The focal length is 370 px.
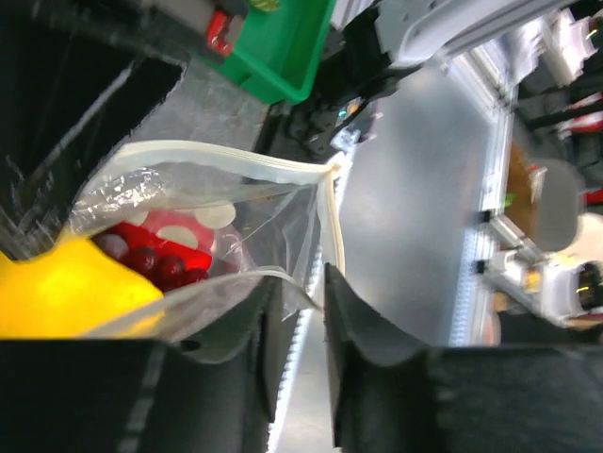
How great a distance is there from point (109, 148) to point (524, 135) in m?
3.923

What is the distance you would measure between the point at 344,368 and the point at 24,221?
92 millimetres

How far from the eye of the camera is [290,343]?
0.445 m

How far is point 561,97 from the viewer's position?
3.886 metres

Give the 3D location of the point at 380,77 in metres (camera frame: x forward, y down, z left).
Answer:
(0.404, -0.165, -0.080)

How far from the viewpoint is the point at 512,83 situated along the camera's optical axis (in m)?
0.938

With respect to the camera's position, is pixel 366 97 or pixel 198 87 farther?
pixel 366 97

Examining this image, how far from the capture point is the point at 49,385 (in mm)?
33

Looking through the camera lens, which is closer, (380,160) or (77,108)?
(77,108)

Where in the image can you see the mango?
[67,302]

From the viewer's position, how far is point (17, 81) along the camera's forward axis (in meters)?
0.075

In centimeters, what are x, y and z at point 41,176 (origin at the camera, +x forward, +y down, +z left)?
(9.4, -1.3, 6.8)

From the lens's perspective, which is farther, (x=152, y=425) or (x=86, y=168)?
(x=86, y=168)

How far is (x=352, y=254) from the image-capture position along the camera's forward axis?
52.6 centimetres

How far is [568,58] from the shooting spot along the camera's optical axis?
111.7 cm

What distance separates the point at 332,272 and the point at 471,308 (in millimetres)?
677

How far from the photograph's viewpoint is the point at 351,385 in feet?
0.242

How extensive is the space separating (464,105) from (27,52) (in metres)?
0.835
